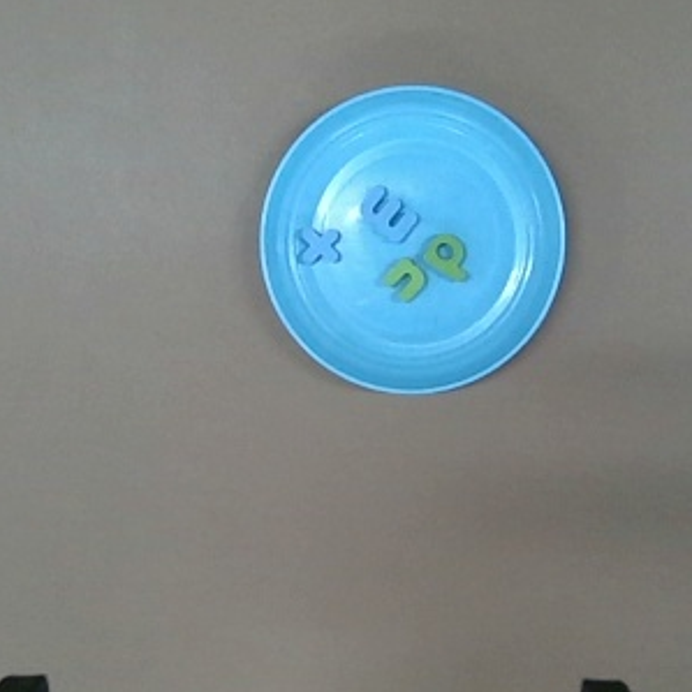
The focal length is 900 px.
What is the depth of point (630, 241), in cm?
60.6
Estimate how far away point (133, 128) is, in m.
0.60
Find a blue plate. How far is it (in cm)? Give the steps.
Location: (410, 336)
Opposite edges: (413, 86), (413, 394)
Span in the image = 394 - 86 = 308 px
Actual span ≈ 20.0 cm
Depth = focal length * actual span / span in the image = 900 * 20.0 / 308 = 58.4 cm
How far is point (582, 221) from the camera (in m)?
0.60
